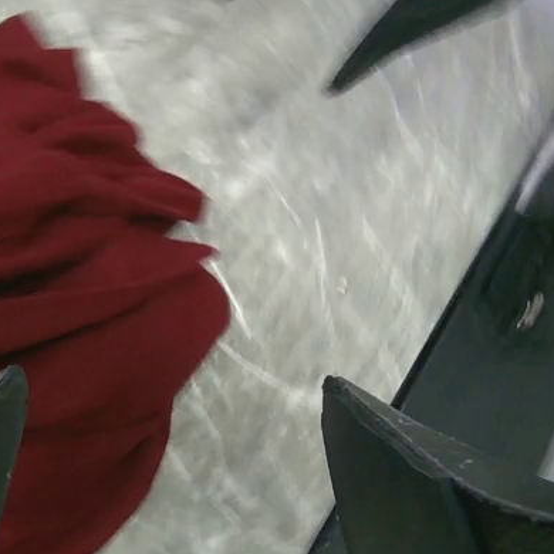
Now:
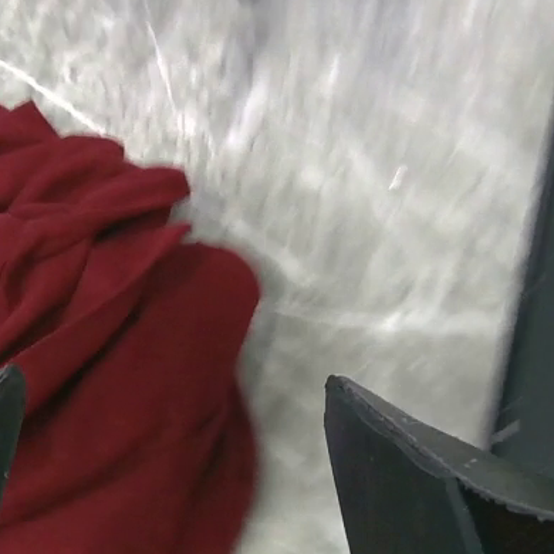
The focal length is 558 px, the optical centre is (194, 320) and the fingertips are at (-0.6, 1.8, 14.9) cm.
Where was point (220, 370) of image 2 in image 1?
[176, 378]
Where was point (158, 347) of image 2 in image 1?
[142, 340]
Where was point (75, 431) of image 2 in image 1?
[43, 383]
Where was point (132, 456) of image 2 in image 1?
[80, 425]
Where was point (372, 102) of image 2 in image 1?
[346, 220]
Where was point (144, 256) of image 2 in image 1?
[171, 262]
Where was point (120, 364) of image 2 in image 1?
[106, 341]
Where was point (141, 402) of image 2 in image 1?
[107, 380]
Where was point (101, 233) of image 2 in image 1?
[131, 218]
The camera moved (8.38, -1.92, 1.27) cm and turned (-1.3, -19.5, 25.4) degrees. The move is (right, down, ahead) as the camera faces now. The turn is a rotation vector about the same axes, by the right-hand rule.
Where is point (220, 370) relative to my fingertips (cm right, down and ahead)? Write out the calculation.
Match in image 1: (176, 378)
Lens distortion: small
With the camera's turn undone = (176, 378) rotated by (1.3, 19.5, -25.4) degrees = (391, 327)
Disparity in x = 391 - 220 = 171 px
Pixels from centre = 391 - 194 = 197 px
Depth = (focal length × move right - pixels from centre × move ahead) / disparity = (558 × 8.38 - 197 × 1.27) / 171 = (4676.04 - 250.19) / 171 = 4425.85 / 171 = 25.9 cm
Right of the camera = (x - centre x) × depth / focal length = (220 - 194) × 25.9 / 558 = 1.2 cm
Down from the camera = (y - centre y) × depth / focal length = (370 - 320) × 25.9 / 558 = 2.3 cm
From the fingertips = (right, down, depth) - fingertips = (1.2, 2.3, 25.9) - (-0.6, 1.8, 14.9) = (1.8, 0.5, 11.0) cm
Between the fingers? no
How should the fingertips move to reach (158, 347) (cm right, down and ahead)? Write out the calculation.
Match in image 1: (142, 340)
Lens distortion: small
With the camera's turn undone = (142, 340) rotated by (1.3, 19.5, -25.4) degrees = (340, 306)
Disparity in x = 340 - 158 = 182 px
Pixels from centre = 340 - 194 = 146 px
Depth = (focal length × move right - pixels from centre × move ahead) / disparity = (558 × 8.38 - 146 × 1.27) / 182 = (4676.04 - 185.42) / 182 = 4490.62 / 182 = 24.7 cm
Right of the camera = (x - centre x) × depth / focal length = (158 - 194) × 24.7 / 558 = -1.6 cm
Down from the camera = (y - centre y) × depth / focal length = (347 - 320) × 24.7 / 558 = 1.2 cm
From the fingertips = (right, down, depth) - fingertips = (-1.6, 1.2, 24.7) - (-0.6, 1.8, 14.9) = (-1.0, -0.6, 9.8) cm
Between the fingers? no
